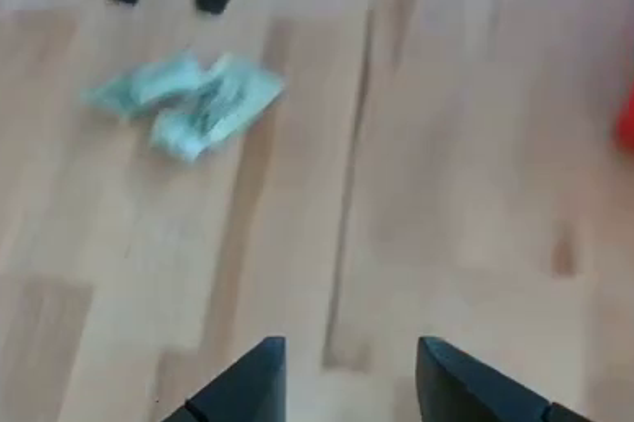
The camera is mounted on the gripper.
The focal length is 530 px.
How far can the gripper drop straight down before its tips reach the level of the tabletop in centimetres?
7.3cm
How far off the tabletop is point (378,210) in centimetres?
0.0cm
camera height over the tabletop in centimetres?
18.2cm
